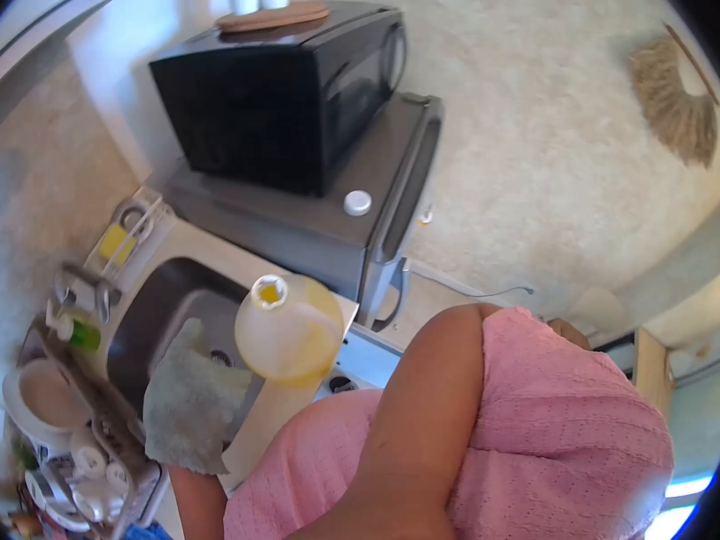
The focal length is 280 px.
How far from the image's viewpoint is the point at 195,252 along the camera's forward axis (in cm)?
53.6

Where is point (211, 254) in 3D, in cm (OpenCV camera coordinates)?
(-32.1, -3.4, 53.8)

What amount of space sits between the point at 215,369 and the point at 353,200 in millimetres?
317

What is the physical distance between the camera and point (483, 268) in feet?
4.29

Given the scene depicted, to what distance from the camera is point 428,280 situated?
4.983 ft

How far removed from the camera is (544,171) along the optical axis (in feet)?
2.41

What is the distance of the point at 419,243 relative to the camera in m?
1.42

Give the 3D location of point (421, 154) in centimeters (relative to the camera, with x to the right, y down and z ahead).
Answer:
(13.2, -24.3, 54.0)

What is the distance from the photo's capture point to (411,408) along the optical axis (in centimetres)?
15.3

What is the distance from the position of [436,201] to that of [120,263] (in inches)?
43.90

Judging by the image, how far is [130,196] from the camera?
48.6cm

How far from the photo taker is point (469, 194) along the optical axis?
39.41 inches

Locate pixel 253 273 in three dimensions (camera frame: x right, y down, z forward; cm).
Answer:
(-22.3, 0.8, 55.1)

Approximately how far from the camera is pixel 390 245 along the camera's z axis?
1.424 ft
